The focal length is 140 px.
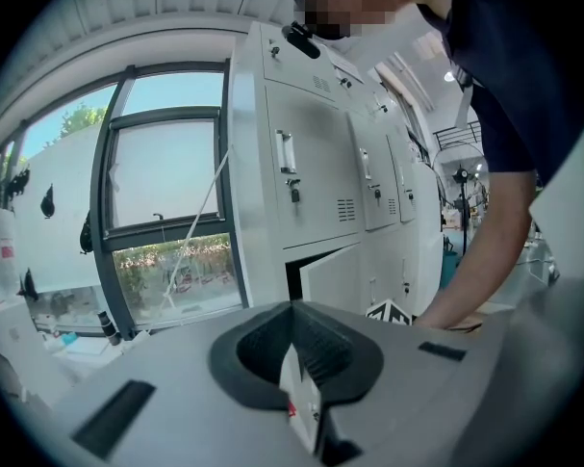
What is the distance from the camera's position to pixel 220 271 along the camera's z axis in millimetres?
796

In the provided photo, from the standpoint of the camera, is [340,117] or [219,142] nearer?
[340,117]

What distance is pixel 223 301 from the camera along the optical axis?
800 mm

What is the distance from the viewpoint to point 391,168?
471mm

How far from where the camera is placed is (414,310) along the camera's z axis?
0.739 m

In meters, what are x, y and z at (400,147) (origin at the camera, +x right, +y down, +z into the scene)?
(0.501, -0.392, 0.520)

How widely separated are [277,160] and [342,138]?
218mm

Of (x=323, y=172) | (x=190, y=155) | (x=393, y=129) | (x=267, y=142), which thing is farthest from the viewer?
(x=190, y=155)

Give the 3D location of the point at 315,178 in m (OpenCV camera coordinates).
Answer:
(0.057, -0.134, 0.340)

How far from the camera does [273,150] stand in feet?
0.975

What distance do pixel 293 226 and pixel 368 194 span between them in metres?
0.269

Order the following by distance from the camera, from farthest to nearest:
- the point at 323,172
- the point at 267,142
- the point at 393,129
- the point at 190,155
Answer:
the point at 190,155 → the point at 393,129 → the point at 323,172 → the point at 267,142

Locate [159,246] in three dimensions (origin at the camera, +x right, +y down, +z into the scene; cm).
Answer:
(-71.2, 6.9, 61.7)

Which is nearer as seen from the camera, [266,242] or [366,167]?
[266,242]

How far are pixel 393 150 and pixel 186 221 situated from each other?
103.6cm

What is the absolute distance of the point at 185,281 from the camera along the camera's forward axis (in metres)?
0.732

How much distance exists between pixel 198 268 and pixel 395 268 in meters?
1.019

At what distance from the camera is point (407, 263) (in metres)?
0.590

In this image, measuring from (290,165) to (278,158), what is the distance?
3.0cm

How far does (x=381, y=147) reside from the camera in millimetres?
440

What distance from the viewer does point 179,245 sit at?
0.663 meters

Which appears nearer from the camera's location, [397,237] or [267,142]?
[267,142]

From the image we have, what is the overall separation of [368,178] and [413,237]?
0.458 meters
